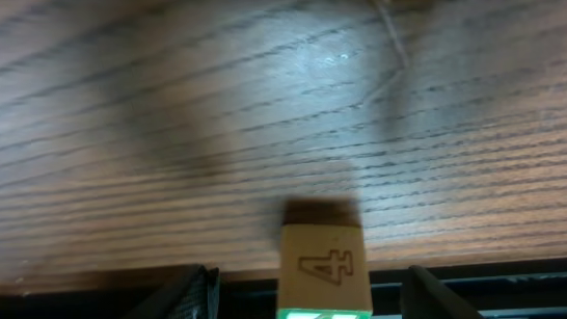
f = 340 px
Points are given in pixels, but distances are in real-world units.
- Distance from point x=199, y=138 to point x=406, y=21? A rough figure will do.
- 57 millimetres
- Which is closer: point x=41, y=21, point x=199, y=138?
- Point x=41, y=21
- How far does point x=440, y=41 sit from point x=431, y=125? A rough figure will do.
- 23 millimetres
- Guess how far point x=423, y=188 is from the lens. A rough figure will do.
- 103 millimetres
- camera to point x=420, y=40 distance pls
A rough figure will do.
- 66 millimetres
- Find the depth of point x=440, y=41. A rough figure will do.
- 66 millimetres
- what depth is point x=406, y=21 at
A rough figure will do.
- 64 millimetres
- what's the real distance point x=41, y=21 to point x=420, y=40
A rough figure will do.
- 75 millimetres
